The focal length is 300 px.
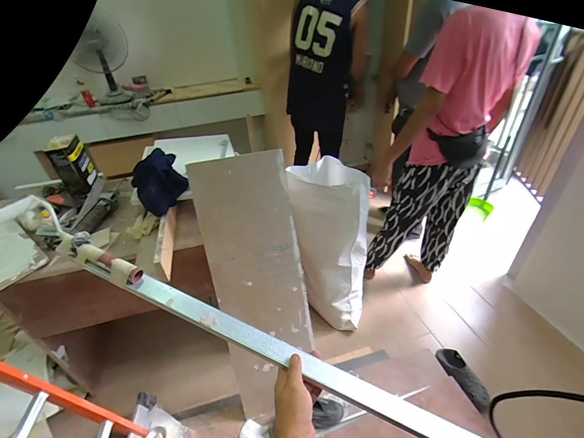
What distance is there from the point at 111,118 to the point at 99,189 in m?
1.379

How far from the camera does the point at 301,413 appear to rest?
381 mm

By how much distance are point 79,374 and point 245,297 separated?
2.887 ft

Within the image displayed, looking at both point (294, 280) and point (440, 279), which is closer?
point (294, 280)

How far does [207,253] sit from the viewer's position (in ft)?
3.465

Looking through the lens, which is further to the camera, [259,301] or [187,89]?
[187,89]

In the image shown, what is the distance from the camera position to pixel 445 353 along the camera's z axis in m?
1.454

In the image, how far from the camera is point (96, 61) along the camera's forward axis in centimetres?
229.4

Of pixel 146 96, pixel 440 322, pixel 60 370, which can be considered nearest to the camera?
pixel 60 370

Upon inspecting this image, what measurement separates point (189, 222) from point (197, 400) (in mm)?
995

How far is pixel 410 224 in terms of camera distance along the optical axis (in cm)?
161.3

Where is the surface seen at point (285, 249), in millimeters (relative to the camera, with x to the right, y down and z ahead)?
(-22, 111, 1108)

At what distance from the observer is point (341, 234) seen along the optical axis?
138.2 centimetres

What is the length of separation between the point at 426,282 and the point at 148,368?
160.0 cm

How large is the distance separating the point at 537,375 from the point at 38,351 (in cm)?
215.5

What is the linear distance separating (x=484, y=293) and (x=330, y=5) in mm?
1760

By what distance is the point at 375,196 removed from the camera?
2490 mm

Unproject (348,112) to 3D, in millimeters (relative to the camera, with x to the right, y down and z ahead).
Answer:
(474, -890, 2516)

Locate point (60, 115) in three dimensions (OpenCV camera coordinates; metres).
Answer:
(-1.710, -0.763, 2.218)

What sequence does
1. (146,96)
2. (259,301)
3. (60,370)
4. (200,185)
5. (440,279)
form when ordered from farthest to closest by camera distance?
(146,96) > (440,279) > (60,370) > (259,301) > (200,185)

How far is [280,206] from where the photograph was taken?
1068 mm

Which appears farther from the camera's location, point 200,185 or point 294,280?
point 294,280

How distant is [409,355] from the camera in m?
1.463
